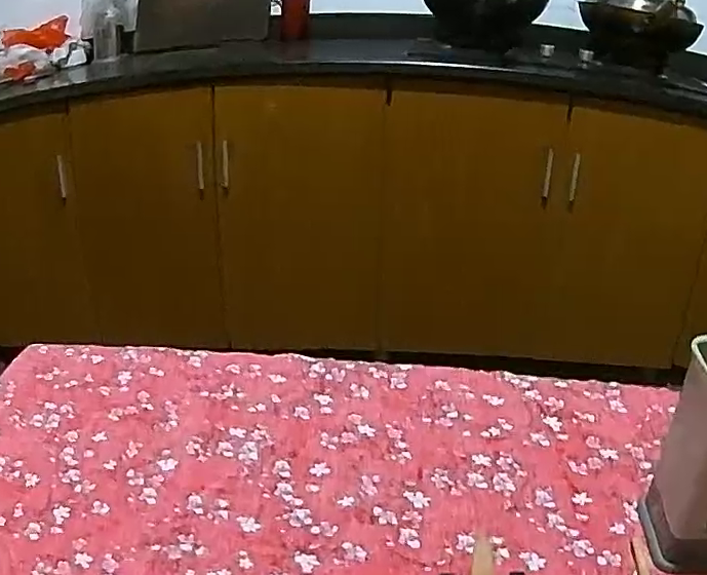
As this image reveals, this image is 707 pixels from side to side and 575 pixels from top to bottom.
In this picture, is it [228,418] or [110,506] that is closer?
[110,506]

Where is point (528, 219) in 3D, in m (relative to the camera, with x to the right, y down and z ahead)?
(0.385, -0.161, 1.380)

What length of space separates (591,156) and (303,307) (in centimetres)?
75.2

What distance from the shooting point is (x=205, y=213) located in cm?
145.5

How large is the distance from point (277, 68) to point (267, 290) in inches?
20.68

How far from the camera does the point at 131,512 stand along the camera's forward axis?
310 millimetres

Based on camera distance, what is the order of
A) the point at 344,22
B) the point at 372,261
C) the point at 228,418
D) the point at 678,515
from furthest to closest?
the point at 344,22
the point at 372,261
the point at 228,418
the point at 678,515

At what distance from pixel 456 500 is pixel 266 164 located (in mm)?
1178

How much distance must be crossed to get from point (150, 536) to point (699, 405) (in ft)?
0.905

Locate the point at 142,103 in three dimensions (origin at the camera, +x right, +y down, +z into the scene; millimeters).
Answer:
(-492, -438, 1361)

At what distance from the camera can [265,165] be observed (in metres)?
1.397

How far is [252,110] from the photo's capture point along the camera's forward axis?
1348 millimetres

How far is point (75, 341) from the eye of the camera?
5.379ft

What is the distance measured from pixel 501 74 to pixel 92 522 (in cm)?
119.4

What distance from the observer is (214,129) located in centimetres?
137.5

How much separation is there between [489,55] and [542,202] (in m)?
0.378

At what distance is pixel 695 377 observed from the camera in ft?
0.827

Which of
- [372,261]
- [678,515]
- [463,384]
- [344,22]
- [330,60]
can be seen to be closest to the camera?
[678,515]

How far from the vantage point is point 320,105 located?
1.332 meters

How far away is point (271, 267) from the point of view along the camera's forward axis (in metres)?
1.499

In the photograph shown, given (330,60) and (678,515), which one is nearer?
(678,515)

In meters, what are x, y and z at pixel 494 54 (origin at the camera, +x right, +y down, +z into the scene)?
(0.305, -0.569, 1.421)

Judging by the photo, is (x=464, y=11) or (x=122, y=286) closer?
(x=464, y=11)
